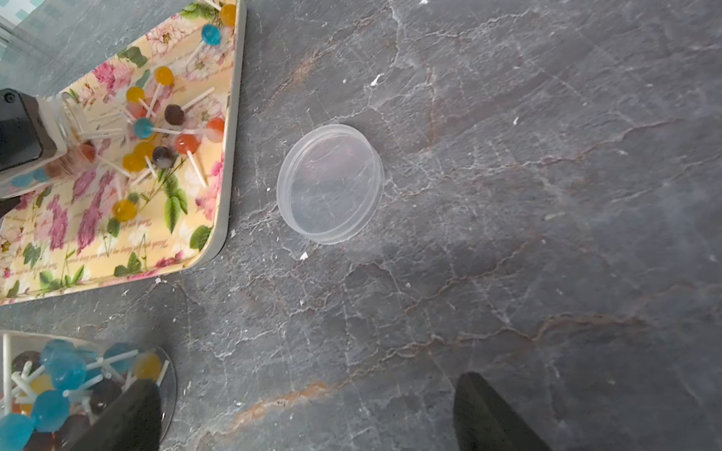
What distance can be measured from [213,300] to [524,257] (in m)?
0.155

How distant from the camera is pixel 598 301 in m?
0.138

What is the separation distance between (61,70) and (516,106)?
532mm

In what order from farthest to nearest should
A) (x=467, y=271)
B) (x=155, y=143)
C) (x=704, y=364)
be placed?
(x=155, y=143) > (x=467, y=271) > (x=704, y=364)

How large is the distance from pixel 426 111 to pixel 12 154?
0.190 metres

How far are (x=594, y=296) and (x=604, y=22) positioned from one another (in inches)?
3.99

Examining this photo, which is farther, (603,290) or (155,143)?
(155,143)

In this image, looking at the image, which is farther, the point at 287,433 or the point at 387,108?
the point at 387,108

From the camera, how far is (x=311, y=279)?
7.24 inches

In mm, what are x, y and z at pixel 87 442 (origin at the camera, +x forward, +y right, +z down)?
(68, -52, 39)

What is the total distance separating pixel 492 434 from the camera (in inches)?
3.39

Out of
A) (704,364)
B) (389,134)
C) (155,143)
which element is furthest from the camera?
(155,143)

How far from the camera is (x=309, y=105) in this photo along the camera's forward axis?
21.6 cm

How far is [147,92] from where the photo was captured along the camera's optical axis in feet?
0.968

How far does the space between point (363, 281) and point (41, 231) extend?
12.77 inches

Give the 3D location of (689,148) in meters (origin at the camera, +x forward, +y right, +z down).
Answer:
(0.140, 0.105, -0.024)

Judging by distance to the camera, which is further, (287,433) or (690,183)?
(287,433)

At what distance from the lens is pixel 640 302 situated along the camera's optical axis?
0.441 feet

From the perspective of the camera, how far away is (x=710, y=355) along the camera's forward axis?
0.125 m

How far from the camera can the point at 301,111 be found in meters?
0.218

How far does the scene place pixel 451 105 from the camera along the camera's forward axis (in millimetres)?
179

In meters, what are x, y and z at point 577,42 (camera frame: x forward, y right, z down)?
(0.164, 0.086, -0.070)

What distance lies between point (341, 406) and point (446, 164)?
10.5 centimetres
